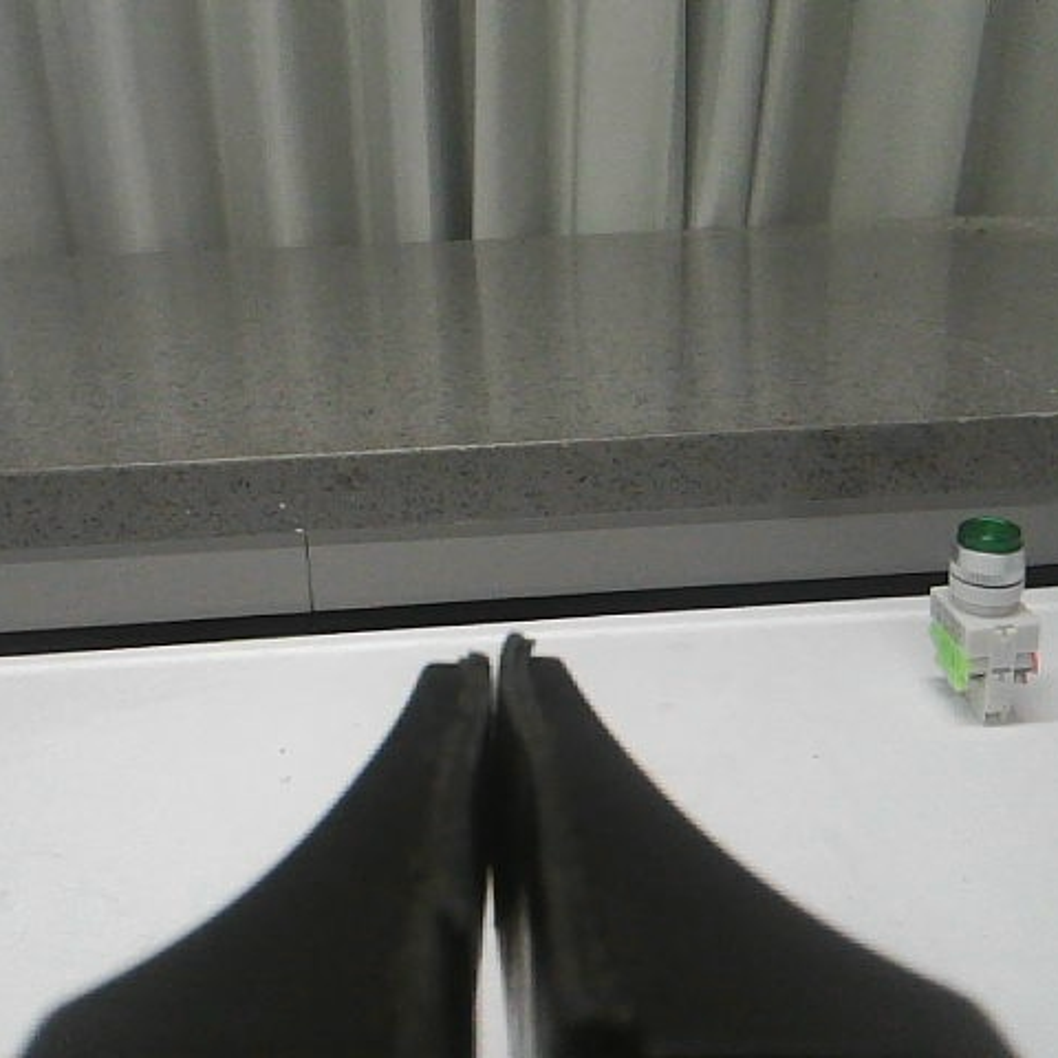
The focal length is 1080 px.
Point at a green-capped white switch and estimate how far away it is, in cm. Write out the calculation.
Location: (986, 622)
Endpoints: (985, 516), (985, 721)
Size in the image = 721 - 516 = 205 px
Actual size ≈ 8.4 cm
Depth = focal length × actual size / size in the image = 1080 × 8.4 / 205 = 44.3 cm
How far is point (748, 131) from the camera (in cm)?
106.2
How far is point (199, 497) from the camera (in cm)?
50.5
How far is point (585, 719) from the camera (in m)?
0.10
